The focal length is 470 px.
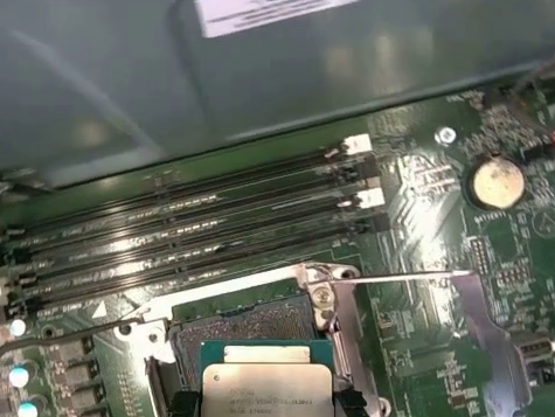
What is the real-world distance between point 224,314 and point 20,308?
0.080 meters

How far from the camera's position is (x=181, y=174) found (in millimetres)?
188

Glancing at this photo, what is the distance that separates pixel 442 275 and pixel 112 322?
0.137 m

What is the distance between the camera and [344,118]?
19.4cm

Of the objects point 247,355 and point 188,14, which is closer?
point 188,14

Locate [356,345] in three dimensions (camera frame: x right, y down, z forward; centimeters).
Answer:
(3.2, 5.5, 18.8)

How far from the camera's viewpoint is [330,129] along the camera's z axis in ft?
0.631

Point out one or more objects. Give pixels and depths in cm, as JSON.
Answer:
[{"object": "grey case wall", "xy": [219, 87], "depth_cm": 12.1}, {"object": "coin battery", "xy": [495, 181], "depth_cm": 19.1}, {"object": "thin locking lever", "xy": [407, 277], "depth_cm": 19.4}]

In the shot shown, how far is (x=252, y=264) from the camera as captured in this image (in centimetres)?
18.8

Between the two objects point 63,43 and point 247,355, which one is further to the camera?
point 247,355

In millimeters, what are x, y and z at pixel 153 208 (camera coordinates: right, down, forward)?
(-51, 0, 186)

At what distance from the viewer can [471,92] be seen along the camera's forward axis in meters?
0.199

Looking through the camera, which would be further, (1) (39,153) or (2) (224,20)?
(1) (39,153)

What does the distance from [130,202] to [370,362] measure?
0.119m

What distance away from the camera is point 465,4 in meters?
0.110

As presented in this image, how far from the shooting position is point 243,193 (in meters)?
0.189

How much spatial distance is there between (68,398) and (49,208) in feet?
0.261

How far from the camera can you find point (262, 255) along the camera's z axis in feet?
0.619
